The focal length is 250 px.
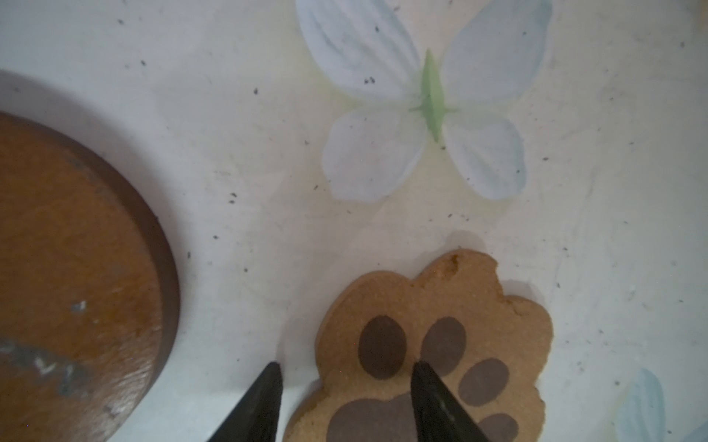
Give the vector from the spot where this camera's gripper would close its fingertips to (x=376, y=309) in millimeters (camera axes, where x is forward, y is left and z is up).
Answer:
(2, -12, 23)

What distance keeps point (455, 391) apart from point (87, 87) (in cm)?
16.8

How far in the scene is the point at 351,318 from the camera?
0.094 m

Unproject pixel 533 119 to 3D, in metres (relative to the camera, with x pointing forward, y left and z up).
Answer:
(0.106, -0.080, 0.046)

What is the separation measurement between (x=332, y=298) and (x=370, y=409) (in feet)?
0.149

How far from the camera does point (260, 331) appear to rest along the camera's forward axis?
0.310ft

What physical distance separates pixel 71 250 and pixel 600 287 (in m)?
0.212

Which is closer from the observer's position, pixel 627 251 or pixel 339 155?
pixel 339 155

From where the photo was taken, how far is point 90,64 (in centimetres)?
7.6

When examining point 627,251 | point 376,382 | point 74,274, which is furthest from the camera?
point 627,251

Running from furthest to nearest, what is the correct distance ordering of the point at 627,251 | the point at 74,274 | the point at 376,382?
1. the point at 627,251
2. the point at 376,382
3. the point at 74,274

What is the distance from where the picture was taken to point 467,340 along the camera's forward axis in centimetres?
10.5

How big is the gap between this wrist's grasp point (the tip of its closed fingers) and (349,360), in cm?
0.5

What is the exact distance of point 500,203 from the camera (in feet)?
0.352

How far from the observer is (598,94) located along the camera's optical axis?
110mm

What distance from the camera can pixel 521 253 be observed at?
4.42 inches

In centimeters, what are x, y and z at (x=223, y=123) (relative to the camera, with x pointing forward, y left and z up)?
(8.5, 4.2, 3.5)

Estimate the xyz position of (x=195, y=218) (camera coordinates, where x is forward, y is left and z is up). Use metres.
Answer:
(0.086, 0.052, 0.005)

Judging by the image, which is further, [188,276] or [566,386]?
[566,386]

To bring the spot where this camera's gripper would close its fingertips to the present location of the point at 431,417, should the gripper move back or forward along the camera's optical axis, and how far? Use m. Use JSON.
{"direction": "back", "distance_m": 0.021}

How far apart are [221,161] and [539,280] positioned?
14.4 centimetres

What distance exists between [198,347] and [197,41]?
3.88 inches

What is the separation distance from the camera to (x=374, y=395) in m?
0.100

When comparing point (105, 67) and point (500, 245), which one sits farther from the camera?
point (500, 245)

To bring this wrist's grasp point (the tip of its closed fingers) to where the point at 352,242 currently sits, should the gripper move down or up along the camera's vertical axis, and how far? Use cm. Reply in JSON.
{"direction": "up", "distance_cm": 4.7}

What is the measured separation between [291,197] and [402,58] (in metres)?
0.064

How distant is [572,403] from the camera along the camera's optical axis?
12.8 centimetres
